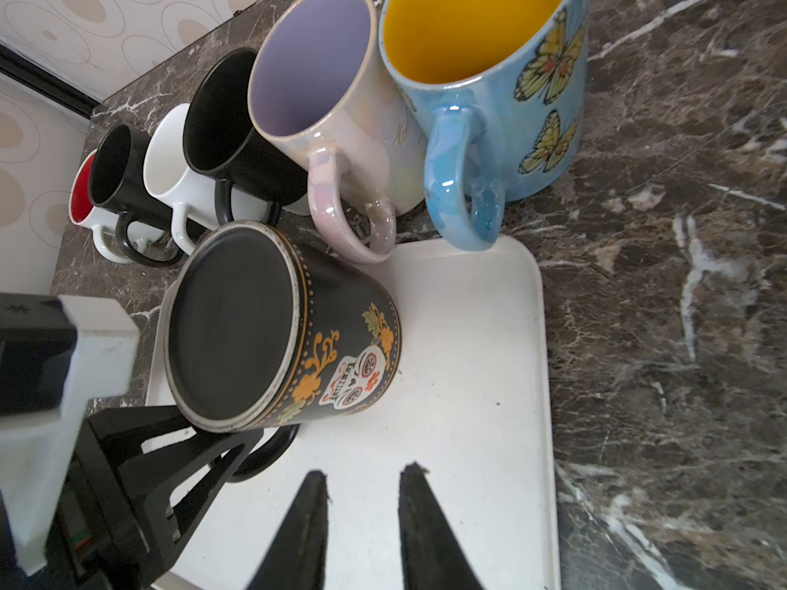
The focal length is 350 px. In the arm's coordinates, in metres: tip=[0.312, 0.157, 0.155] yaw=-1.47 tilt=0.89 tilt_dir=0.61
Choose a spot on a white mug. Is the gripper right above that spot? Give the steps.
White mug: at (88, 219)
Spot straight below the gripper: (480, 433)
Offset right in the picture ~ -0.377 m
Offset up in the picture ~ 0.195 m
Picture right, in the arm's axes = (cos(yaw), sin(yaw)) = (cos(-1.47), sin(-1.47)) = (0.101, -0.995)
Picture up, in the arm's axes = (-sin(yaw), cos(yaw)) = (0.995, 0.101)
Move = offset right * picture right + offset up * picture up = -0.377 * (0.101, -0.995) + 0.195 * (0.995, 0.101) = (0.156, 0.395) m
Target = tip + move = (0.312, 0.157) + (0.156, 0.395) = (0.468, 0.552) m
Length of the move = sqrt(0.156**2 + 0.395**2) = 0.425 m
Lined up (within 0.02 m)? 0.425 >= 0.02, so no
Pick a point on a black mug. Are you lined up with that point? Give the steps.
Black mug: at (213, 128)
Spot straight below the gripper: (480, 433)
Offset right in the picture ~ -0.167 m
Offset up in the picture ~ 0.214 m
Picture right, in the arm's axes = (cos(yaw), sin(yaw)) = (cos(-1.47), sin(-1.47)) = (0.101, -0.995)
Picture up, in the arm's axes = (-sin(yaw), cos(yaw)) = (0.995, 0.101)
Move = offset right * picture right + offset up * picture up = -0.167 * (0.101, -0.995) + 0.214 * (0.995, 0.101) = (0.196, 0.188) m
Target = tip + move = (0.312, 0.157) + (0.196, 0.188) = (0.508, 0.345) m
Length of the move = sqrt(0.196**2 + 0.188**2) = 0.272 m
Lined up (within 0.02 m)? 0.272 >= 0.02, so no
